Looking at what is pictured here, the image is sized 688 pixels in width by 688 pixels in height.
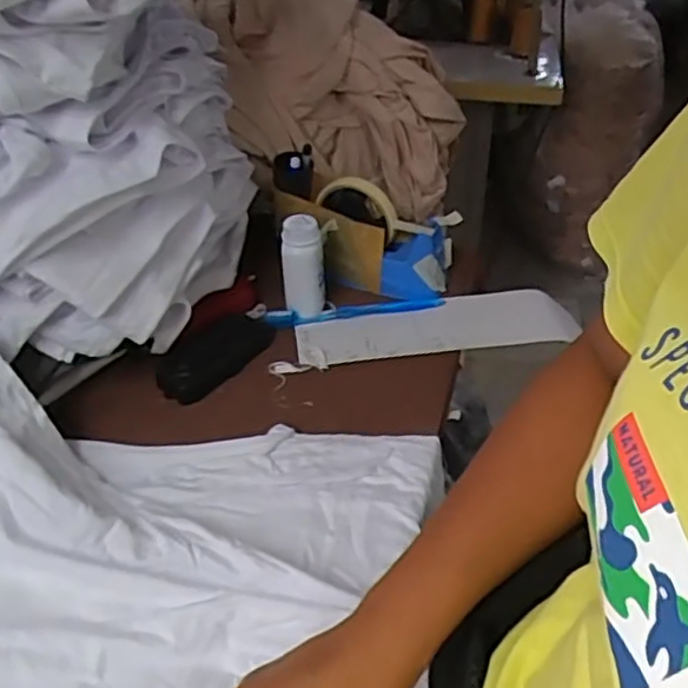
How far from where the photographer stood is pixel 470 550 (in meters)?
0.373

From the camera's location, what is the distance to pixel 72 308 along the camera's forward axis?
57.7 cm

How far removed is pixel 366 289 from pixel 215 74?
258mm

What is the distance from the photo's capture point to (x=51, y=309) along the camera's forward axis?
0.563 meters

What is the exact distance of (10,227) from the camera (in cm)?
52.1

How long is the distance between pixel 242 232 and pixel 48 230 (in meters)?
0.222

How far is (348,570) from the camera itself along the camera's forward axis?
507 mm

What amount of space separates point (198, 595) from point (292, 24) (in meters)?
0.605

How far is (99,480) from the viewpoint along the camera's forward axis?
0.553 metres

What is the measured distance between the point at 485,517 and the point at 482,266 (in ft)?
5.369

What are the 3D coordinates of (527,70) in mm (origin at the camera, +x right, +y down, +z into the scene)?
(382, -573, 1426)

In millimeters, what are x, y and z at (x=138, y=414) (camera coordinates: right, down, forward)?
(-172, 58, 617)

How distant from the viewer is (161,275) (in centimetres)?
59.0

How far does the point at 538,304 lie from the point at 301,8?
1.398 feet

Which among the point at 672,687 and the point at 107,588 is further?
the point at 107,588

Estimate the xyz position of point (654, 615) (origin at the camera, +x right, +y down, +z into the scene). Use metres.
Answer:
(0.089, 0.078, 0.203)

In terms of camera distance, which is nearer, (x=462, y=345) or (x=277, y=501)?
(x=277, y=501)

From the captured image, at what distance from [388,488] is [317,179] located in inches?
13.08

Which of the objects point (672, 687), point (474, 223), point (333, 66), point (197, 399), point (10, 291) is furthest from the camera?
point (474, 223)

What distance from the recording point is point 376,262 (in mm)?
727

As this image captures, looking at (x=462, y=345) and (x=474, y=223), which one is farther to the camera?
(x=474, y=223)

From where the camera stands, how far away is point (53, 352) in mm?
593

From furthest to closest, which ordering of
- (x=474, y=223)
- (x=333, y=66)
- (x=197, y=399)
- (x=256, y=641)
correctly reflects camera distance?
1. (x=474, y=223)
2. (x=333, y=66)
3. (x=197, y=399)
4. (x=256, y=641)
